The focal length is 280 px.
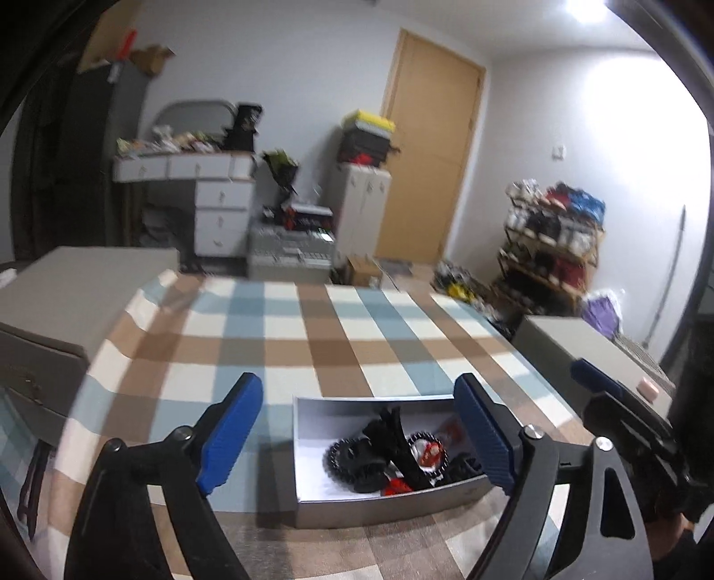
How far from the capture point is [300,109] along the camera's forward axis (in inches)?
62.81

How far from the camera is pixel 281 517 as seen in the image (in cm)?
16.7

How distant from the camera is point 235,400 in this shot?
89 mm

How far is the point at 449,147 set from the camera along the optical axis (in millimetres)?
2057

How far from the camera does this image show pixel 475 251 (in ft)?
7.34

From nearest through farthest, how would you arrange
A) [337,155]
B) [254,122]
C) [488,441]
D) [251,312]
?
[488,441] → [251,312] → [254,122] → [337,155]

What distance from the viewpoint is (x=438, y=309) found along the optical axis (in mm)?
595

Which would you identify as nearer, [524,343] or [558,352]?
[558,352]

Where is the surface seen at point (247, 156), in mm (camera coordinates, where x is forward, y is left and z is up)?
(1343, 641, 869)

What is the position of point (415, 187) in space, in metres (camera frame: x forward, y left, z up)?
(2.168, -0.495, 1.007)

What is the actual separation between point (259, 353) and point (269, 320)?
0.285ft

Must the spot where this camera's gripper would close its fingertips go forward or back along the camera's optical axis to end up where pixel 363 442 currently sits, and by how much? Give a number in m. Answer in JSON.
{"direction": "forward", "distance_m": 0.089}

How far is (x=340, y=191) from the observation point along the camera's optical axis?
1.61 m

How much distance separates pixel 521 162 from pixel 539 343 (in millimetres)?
1891

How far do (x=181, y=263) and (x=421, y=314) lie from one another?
62.68 inches

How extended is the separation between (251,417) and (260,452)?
16.3 cm

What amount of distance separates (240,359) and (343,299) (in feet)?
0.86

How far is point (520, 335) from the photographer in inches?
21.61

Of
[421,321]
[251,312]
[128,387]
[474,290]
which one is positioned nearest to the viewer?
[128,387]

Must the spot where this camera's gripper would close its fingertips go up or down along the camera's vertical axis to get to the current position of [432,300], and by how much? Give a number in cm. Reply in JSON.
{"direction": "up", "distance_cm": 4.7}

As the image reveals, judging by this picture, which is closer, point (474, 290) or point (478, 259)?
point (474, 290)

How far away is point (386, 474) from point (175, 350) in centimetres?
30.0

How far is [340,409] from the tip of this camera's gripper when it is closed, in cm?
11.4

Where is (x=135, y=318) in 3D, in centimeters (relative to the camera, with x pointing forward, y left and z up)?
(30.5, 32.5, -2.0)

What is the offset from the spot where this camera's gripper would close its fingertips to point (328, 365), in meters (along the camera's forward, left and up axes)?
(0.229, 0.039, -0.045)

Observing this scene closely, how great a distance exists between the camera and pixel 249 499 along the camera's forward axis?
17.3cm

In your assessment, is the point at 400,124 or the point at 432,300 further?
the point at 400,124
